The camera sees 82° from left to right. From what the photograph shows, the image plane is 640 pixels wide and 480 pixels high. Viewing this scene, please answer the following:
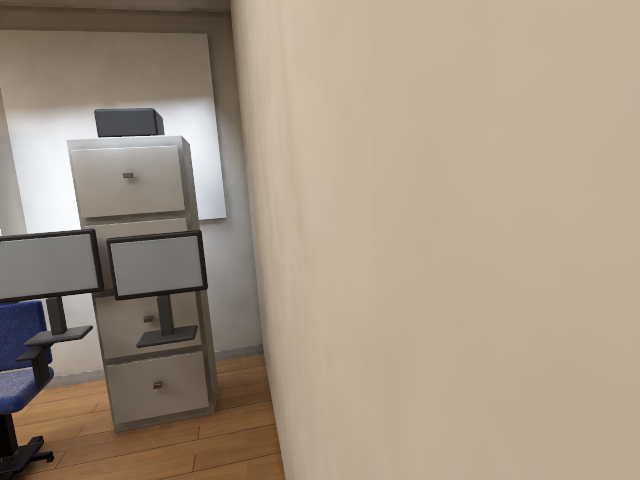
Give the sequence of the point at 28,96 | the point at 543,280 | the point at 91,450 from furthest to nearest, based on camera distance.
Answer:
the point at 28,96 > the point at 91,450 > the point at 543,280

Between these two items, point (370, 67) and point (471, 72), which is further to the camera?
point (370, 67)

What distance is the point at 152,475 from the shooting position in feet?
6.66

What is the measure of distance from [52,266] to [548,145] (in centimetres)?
254.0

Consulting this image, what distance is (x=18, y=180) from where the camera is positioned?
9.291 ft

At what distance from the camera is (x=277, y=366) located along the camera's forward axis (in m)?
1.67

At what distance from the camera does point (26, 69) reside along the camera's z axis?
275.5 cm

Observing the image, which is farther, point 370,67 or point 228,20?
point 228,20

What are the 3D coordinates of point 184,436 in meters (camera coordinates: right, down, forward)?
(-0.867, 1.257, 2.341)

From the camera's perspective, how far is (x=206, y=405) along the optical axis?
8.212ft

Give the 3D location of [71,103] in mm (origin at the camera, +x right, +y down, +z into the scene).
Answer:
(-1933, -1062, 2847)

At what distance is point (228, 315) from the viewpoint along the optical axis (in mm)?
3353

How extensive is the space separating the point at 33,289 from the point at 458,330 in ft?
8.37

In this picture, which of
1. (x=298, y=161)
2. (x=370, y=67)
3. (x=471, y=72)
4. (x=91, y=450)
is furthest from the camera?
(x=91, y=450)

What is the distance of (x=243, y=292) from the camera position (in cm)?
335.7

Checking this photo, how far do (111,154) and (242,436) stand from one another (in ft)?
6.26

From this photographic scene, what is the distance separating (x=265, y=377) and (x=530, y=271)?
3.13 m

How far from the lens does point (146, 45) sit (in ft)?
9.55

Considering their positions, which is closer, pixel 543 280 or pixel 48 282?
pixel 543 280

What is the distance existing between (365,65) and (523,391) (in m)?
0.24

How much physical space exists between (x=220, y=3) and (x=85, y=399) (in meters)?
3.29

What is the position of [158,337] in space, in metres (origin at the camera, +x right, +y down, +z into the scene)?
(-0.877, 0.529, 1.986)

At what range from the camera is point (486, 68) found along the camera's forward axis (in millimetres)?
151
